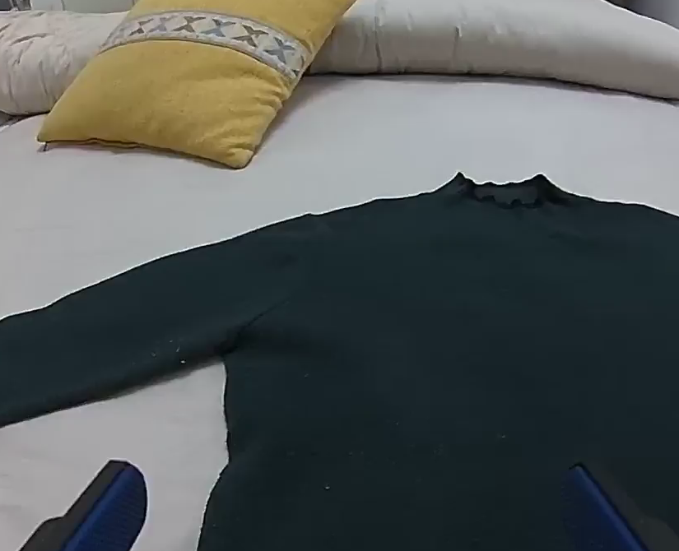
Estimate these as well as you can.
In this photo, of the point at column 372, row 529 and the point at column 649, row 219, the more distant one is the point at column 649, row 219.
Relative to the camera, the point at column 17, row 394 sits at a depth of 12 inches.
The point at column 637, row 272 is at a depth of 15 inches.
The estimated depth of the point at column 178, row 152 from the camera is 25 inches.
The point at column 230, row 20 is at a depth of 26 inches.
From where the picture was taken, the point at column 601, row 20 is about 30 inches away.
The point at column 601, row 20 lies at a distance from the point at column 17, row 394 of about 40 inches.
